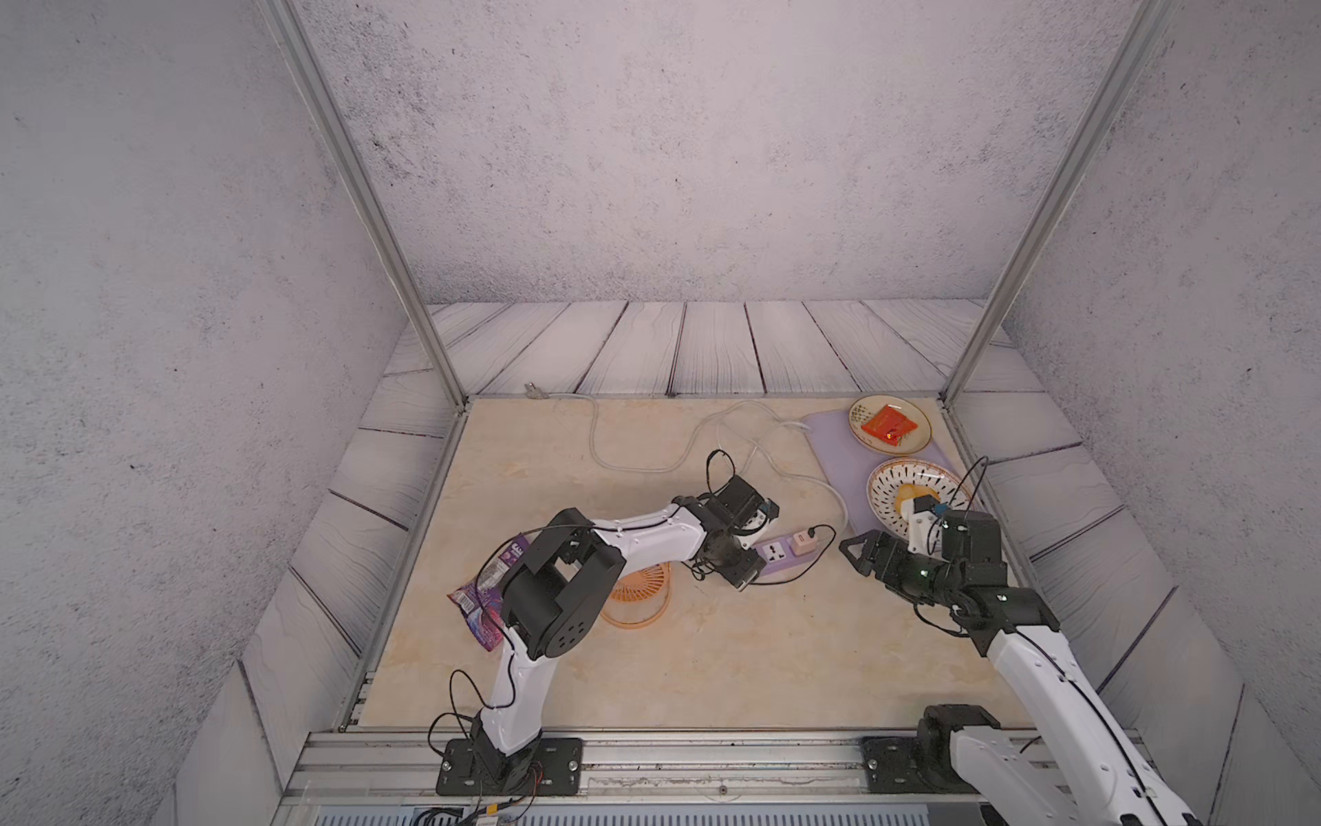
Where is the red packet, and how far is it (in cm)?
(890, 423), 114.3 cm
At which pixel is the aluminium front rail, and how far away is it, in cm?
(623, 767), 75.7 cm
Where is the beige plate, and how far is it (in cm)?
(912, 441), 112.6 cm
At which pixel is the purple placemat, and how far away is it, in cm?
(847, 464), 109.3 cm
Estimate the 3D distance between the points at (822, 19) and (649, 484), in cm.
81.3
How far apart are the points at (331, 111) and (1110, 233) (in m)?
1.213
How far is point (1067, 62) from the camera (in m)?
0.768
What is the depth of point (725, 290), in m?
1.053
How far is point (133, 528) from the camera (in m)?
0.517
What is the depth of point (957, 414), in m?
1.260
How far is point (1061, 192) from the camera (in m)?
0.880
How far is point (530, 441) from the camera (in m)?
1.160
